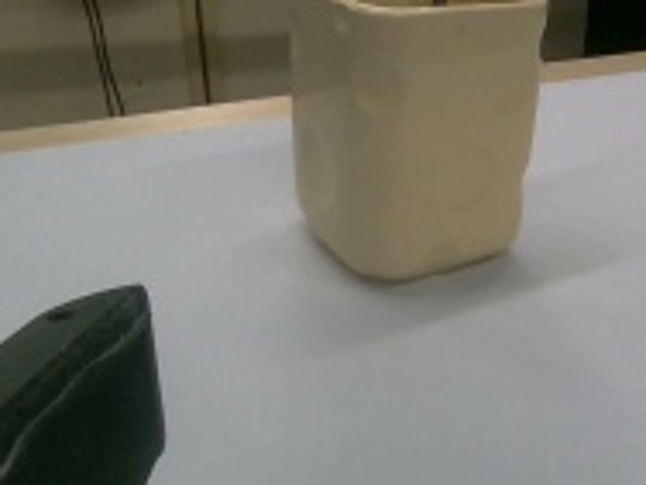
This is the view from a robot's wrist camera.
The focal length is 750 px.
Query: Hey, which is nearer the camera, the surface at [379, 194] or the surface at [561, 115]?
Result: In the comparison between the surface at [379, 194] and the surface at [561, 115], the closer to the camera is the surface at [379, 194].
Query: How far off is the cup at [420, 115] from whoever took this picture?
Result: The cup at [420, 115] has a depth from the camera of 10.3 in.
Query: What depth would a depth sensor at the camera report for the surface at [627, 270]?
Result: Looking through the camera, the surface at [627, 270] is about 12.2 in away.
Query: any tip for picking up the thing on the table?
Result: Grip opposite sides gently and keep it upright.
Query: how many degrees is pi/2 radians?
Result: Pi/2 radians is 90 degrees.
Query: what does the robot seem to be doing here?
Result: Possibly approaching the container, but it's unclear.
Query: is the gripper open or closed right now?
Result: Can't tell for sure, since only one dark finger is in view at the lower left.
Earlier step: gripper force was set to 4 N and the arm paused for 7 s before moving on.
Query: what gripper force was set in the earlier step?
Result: 4 N
